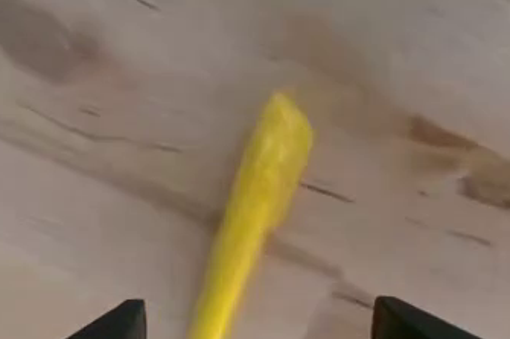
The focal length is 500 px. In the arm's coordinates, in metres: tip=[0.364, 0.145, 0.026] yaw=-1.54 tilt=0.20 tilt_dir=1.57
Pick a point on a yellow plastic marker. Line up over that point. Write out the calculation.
Yellow plastic marker: at (276, 154)
Where the gripper would land: (279, 259)
Error right in the picture ≈ -0.002 m
Error up in the picture ≈ 0.030 m
Picture right, in the arm's axes = (cos(yaw), sin(yaw)) = (cos(-1.54), sin(-1.54)) = (0.031, -1.000)
Picture up, in the arm's axes = (-sin(yaw), cos(yaw)) = (1.000, 0.031)
Move = error right × picture right + error up × picture up = -0.002 × (0.031, -1.000) + 0.030 × (1.000, 0.031) = (0.030, 0.003) m
New position = tip + move = (0.364, 0.145) + (0.030, 0.003) = (0.394, 0.148) m
Length of the move = √(0.030² + 0.003²) = 0.030 m
Already lined up (within 0.02 m)? 0.030 ≥ 0.02, so no
